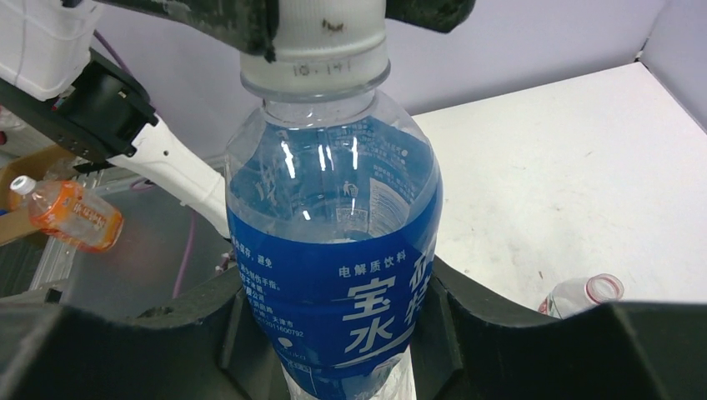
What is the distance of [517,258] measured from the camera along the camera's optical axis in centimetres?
57.6

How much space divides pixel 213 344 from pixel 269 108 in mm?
48

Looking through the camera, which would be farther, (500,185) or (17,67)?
(500,185)

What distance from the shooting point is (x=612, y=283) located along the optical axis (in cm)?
37.8

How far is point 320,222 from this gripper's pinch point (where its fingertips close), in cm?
7.6

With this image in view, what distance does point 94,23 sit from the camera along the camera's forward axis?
0.284 metres

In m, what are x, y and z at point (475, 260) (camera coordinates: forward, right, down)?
(0.589, 0.203, 0.099)

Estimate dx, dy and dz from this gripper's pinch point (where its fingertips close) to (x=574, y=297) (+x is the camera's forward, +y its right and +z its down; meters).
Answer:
(0.259, 0.257, 0.093)

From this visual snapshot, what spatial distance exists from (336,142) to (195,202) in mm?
455

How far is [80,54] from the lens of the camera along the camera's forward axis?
30.4cm

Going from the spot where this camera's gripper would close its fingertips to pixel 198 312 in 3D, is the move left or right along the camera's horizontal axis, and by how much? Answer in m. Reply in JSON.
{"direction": "left", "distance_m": 0.028}

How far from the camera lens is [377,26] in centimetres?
6.7

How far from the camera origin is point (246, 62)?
7.1cm

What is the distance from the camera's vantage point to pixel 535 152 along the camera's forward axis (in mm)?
674

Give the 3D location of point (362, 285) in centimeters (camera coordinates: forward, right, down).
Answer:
(7.9, 0.2, 1.9)

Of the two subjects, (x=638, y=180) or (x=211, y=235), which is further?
(x=211, y=235)

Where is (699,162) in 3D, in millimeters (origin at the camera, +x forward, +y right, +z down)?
(594, 578, -61)

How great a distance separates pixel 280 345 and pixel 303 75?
0.068 meters

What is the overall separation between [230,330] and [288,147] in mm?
40

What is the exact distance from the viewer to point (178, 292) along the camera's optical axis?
674mm

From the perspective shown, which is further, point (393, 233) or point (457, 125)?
point (457, 125)

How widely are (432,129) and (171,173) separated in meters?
0.513

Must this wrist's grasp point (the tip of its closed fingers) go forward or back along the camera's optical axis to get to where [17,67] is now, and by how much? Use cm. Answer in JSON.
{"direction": "forward", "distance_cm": 15.6}

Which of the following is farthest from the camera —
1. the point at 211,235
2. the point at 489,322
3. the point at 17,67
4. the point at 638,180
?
the point at 211,235

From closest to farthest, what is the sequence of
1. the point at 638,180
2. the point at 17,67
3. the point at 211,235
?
the point at 17,67 → the point at 638,180 → the point at 211,235

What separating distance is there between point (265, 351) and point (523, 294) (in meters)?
0.537

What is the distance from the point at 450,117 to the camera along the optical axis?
762 mm
